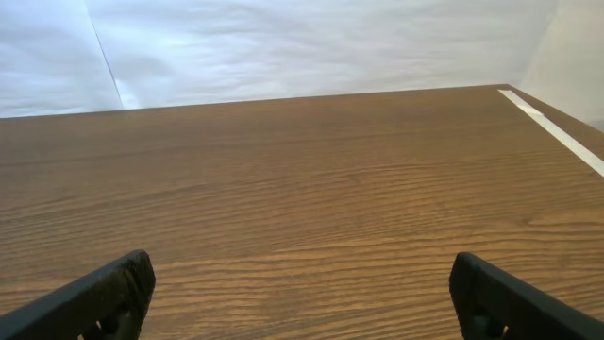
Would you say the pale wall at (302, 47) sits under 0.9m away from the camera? yes
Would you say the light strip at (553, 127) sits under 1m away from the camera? yes
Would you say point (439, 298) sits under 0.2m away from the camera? no
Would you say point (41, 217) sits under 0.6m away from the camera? yes
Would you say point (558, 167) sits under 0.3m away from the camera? no
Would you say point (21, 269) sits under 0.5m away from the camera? yes
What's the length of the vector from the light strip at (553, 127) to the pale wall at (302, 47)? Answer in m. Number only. 0.452
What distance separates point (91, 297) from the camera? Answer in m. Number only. 0.075
